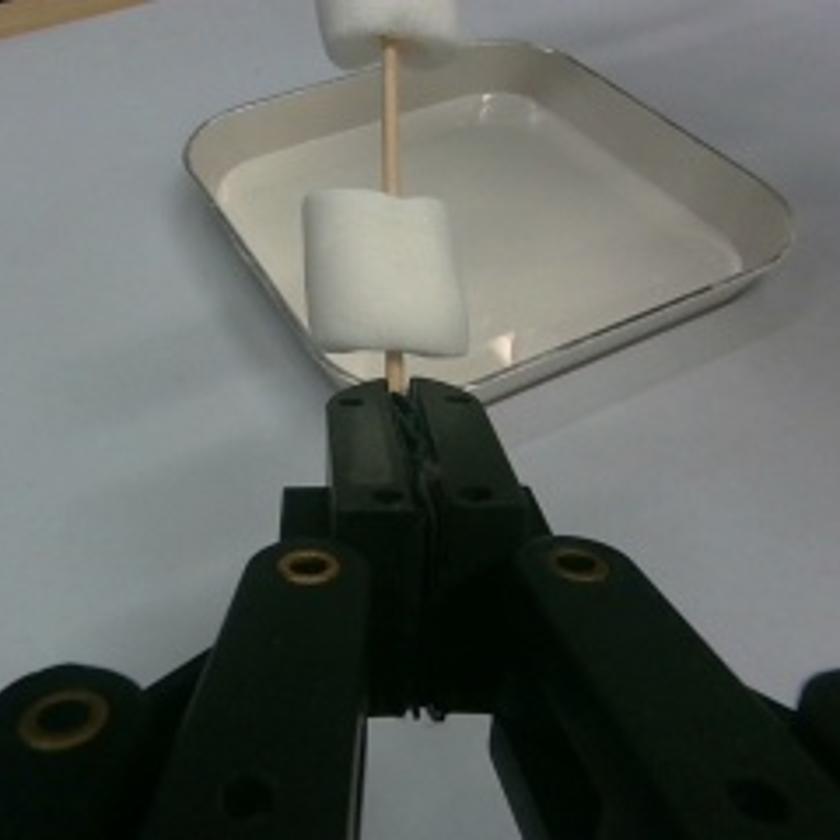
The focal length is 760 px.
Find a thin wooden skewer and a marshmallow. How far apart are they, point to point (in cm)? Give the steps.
Thin wooden skewer: pixel (390, 43), depth ≈ 15.9 cm
Marshmallow: pixel (383, 295), depth ≈ 13.2 cm
Gap in the image plane ≈ 5.8 cm
Depth gap = 15.9 − 13.2 = 2.7 cm
Distance = √(gap in the image plane² + depth gap²) = √(5.8² + 2.7²) = 6.4 cm
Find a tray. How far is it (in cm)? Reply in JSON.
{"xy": [617, 225], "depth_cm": 24.4}
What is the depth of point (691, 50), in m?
0.318
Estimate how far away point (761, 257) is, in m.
0.221
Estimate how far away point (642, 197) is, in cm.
25.3
